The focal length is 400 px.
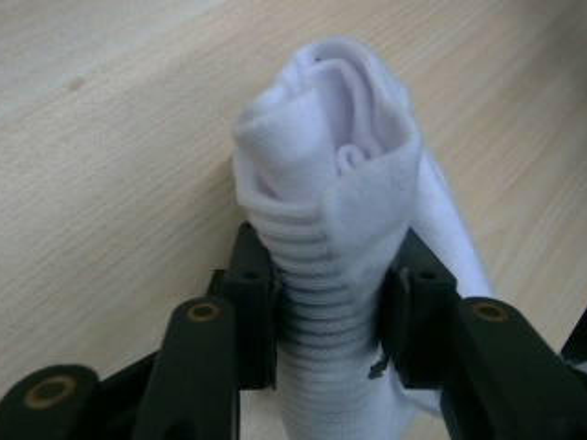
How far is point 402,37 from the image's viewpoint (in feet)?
0.503

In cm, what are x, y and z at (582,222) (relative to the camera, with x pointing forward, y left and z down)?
(19.4, -14.1, 0.1)

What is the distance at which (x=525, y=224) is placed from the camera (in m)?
0.176

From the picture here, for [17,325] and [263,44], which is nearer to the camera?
[17,325]

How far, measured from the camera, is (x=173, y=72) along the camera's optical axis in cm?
11.5

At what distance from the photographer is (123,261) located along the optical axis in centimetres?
10.6

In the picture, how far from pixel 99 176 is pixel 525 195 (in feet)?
0.561

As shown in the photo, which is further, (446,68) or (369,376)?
(446,68)

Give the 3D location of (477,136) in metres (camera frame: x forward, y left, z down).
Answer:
(0.167, -0.077, -0.035)

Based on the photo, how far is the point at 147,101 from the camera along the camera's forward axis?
111mm

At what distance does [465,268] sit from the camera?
107mm

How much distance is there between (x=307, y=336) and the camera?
8.4 centimetres

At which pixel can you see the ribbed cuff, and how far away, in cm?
(327, 294), 8.2 cm

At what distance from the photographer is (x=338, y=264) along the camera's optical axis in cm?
7.9

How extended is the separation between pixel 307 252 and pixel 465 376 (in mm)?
35

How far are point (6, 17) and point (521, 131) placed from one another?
0.193m

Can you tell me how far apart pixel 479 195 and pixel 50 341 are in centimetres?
15.8

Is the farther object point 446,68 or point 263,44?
point 446,68
